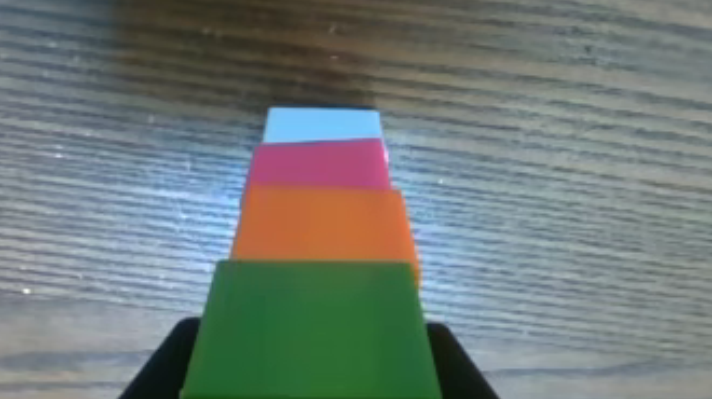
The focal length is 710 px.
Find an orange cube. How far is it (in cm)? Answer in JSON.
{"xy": [303, 223], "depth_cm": 11.0}
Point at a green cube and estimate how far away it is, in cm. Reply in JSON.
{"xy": [313, 387], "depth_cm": 7.7}
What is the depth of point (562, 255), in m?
0.180
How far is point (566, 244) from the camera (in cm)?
17.8
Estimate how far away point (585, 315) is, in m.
0.186
